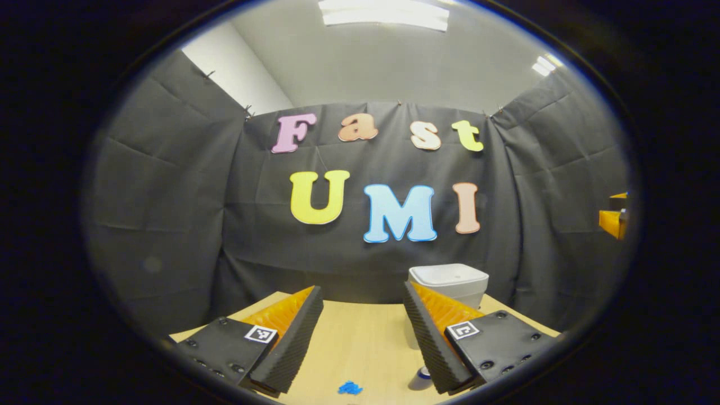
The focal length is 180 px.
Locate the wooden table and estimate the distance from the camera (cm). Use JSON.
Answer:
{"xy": [360, 343], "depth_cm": 49.9}

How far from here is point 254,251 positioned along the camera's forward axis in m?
0.996

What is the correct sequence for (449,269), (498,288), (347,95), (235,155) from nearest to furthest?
(449,269) → (498,288) → (235,155) → (347,95)

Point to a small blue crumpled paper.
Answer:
(350, 387)

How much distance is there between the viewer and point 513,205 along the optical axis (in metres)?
0.903

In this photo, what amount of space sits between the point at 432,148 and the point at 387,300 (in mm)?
1087

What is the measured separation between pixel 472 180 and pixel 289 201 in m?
1.158

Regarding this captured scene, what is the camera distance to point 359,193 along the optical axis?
3.293 ft

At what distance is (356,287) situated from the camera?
92.1 centimetres

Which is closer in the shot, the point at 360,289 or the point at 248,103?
the point at 360,289

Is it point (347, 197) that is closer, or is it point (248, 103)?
point (347, 197)

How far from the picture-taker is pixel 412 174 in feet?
3.322

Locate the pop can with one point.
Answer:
(422, 378)

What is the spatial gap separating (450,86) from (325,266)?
3008 millimetres

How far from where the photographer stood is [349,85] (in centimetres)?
207.5

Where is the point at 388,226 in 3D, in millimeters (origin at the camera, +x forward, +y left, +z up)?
(958, -168, -116)

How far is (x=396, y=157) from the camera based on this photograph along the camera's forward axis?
1.036 metres

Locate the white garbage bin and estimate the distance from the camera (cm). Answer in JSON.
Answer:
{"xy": [449, 280], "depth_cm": 43.6}

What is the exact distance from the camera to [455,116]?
1064mm

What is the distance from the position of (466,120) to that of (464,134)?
172 millimetres

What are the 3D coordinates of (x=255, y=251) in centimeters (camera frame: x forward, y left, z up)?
(99.6, 66.4, -32.3)
